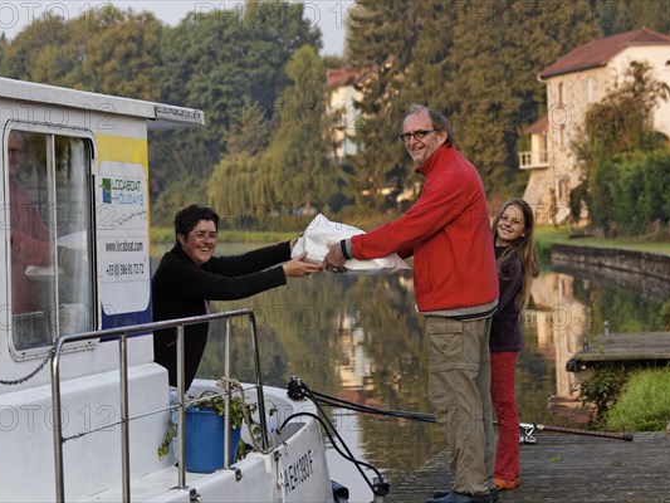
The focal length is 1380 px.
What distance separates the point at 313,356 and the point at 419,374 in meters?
2.60

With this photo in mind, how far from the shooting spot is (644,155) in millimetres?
49829

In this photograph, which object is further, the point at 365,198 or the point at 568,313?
the point at 365,198

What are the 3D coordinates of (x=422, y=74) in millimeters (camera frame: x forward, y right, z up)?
(78067, 4979, 9996)

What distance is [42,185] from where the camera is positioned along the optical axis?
5.83 meters

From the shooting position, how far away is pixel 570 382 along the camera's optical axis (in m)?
17.4

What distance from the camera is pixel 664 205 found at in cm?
4542

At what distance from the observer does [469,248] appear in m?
6.47

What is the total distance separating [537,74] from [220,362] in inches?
2254

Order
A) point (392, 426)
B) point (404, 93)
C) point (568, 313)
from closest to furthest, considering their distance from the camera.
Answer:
point (392, 426) → point (568, 313) → point (404, 93)

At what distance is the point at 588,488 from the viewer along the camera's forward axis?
8.09m

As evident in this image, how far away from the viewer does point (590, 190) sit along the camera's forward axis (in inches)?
2127

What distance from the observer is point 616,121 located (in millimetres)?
56678

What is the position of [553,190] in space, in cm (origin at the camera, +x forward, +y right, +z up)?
(7133, 1130, 315)

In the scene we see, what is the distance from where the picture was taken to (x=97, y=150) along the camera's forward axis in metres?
6.16

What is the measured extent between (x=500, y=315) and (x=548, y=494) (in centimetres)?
115

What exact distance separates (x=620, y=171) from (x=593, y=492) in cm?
4337

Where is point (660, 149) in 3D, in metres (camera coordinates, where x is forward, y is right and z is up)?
(51.47, 12.12, 3.81)

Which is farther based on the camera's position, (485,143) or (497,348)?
(485,143)

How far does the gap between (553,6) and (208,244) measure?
75.1 m

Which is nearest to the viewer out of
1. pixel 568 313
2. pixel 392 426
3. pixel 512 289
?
pixel 512 289

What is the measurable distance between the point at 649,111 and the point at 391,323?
3391 centimetres

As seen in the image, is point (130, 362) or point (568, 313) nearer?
point (130, 362)
